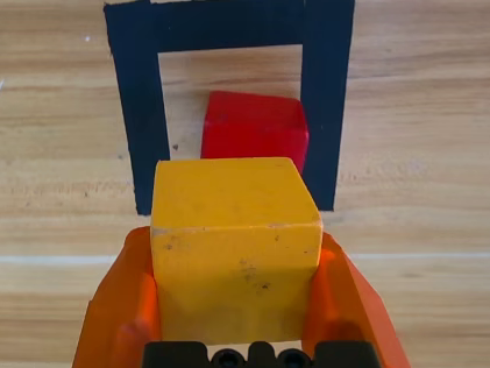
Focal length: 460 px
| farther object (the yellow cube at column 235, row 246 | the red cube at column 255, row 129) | the red cube |
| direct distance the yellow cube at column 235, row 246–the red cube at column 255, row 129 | 6.7 cm |
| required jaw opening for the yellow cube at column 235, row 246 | 4.5 cm |
